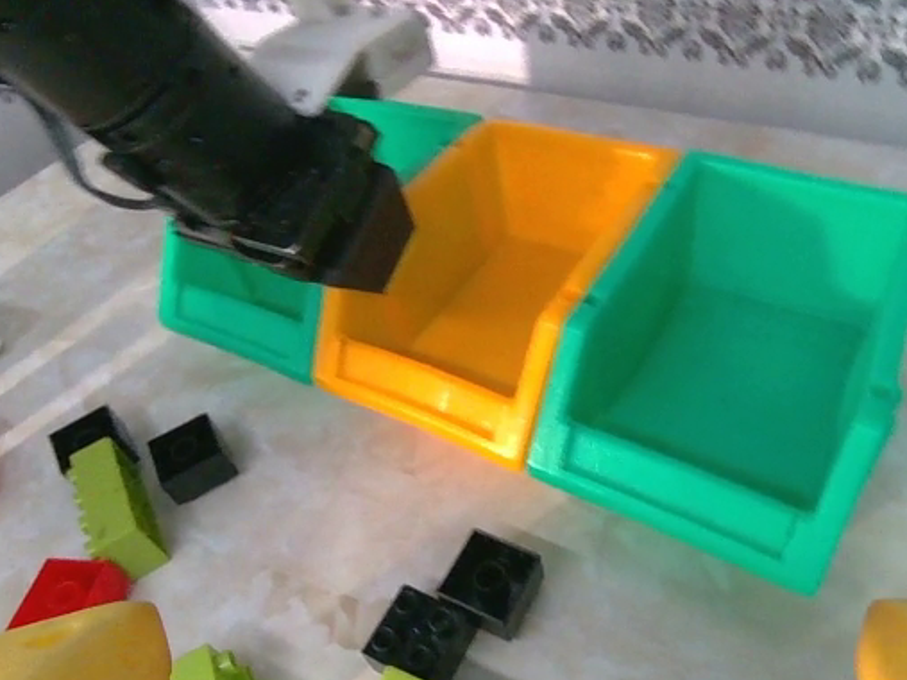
Operator check: the containers at column 423, row 391 left or right of TCP?

left

The containers at column 423, row 391: still ahead of the fingertips after they advance 10cm in the direction they face? Write 1 for yes and 0 for no.

1

